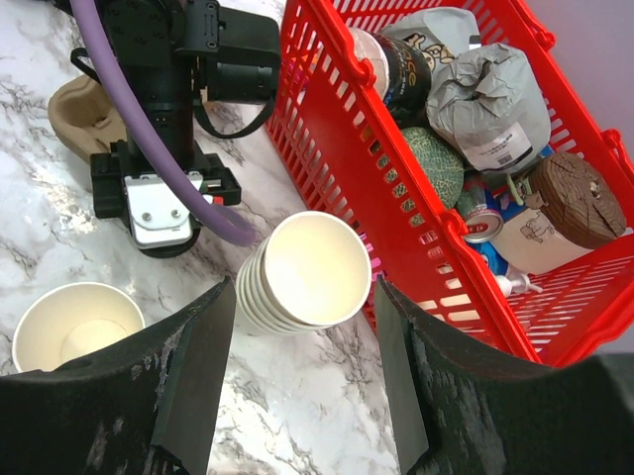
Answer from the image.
Q1. How far left/right must the TCP travel to sit in line with the brown pulp cup carrier near <84, 119>? No need to be exact.
A1. 25 centimetres to the left.

Q2. remaining gripper advance to the brown pulp cup carrier near <84, 119>? No need to be exact.
A2. Approx. 30 centimetres.

